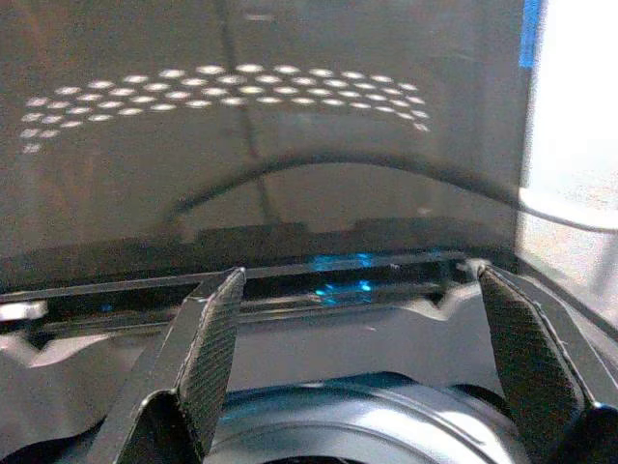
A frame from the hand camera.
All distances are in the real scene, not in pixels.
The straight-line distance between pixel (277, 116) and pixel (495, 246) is 19 cm.
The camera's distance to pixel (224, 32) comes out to 23 cm.
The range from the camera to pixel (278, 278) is 29 cm.
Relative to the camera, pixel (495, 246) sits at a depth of 30 cm.
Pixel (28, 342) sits 26 cm from the camera.
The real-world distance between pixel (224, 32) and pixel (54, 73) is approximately 10 cm.
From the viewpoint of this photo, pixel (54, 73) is 23 cm away.
